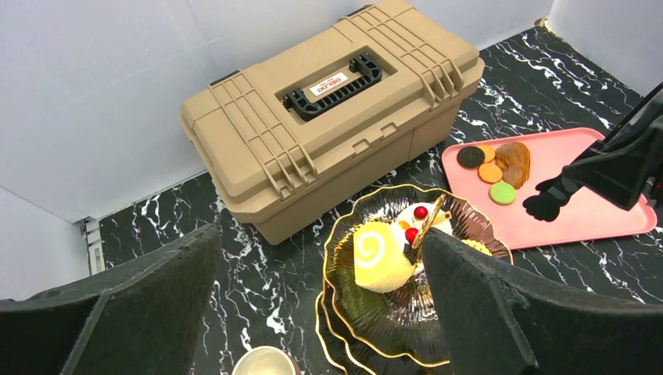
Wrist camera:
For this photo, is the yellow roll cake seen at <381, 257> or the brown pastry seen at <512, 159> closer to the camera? the yellow roll cake
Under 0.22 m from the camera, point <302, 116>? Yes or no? no
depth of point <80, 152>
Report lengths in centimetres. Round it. 58 cm
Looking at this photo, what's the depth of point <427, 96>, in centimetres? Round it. 49 cm
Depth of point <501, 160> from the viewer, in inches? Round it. 25 in
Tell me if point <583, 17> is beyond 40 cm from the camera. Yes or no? yes
